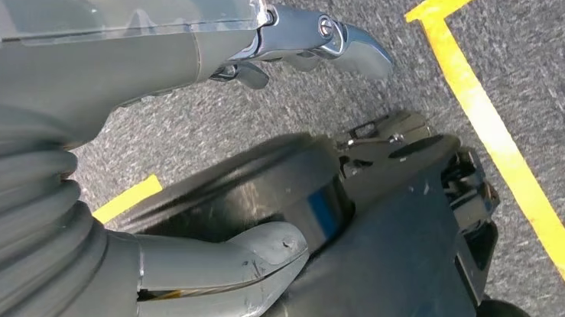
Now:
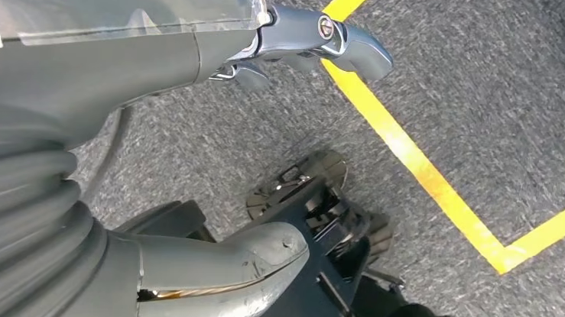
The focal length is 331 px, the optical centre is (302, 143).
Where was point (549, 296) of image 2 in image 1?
out of view
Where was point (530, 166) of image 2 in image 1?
out of view
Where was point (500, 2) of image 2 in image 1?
out of view
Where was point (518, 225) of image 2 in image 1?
out of view
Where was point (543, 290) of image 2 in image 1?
out of view
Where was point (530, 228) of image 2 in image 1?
out of view
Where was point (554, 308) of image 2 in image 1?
out of view
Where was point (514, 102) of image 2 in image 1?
out of view
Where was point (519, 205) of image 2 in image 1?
out of view
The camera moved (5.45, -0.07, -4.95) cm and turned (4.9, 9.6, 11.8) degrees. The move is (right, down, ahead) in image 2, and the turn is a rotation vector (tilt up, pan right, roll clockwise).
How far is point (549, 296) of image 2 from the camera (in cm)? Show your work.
Match in image 1: out of view, so can't triangulate
Depth: about 64.1 cm
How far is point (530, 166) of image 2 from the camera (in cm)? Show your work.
Match in image 1: out of view, so can't triangulate
Depth: about 62.8 cm
